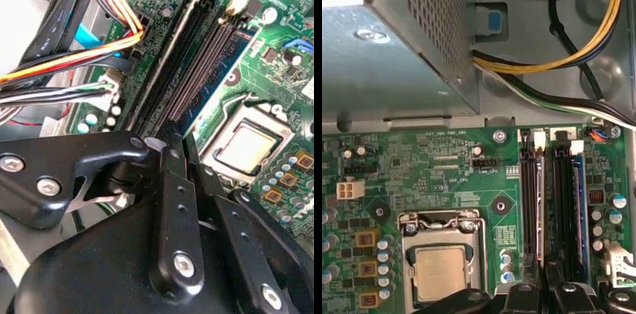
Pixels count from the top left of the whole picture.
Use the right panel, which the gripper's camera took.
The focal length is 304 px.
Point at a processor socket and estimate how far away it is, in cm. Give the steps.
Position in the image: (440, 271)
Opposite edges: (403, 263), (485, 256)
Span in the image = √((485 - 403)² + (263 - 256)²) = 82 px
True span ≈ 5.0 cm
Distance from the camera = focal length · true span / span in the image = 304 · 5.0 / 82 = 18.5 cm
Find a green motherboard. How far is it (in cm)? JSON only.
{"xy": [448, 168], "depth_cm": 19.0}
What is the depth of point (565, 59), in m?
0.154
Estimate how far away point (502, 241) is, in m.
0.189
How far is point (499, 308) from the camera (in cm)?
9.6
